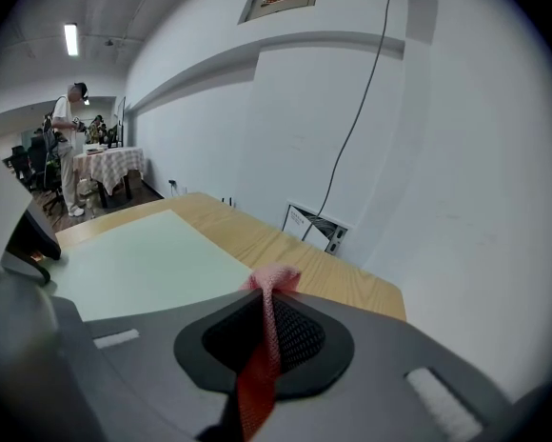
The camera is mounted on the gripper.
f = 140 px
the board seen at 145,265 camera depth (inches) = 4
camera-to-spot at 265,306 distance (inches) = 4
range to the spot at 249,106 (inches) = 24
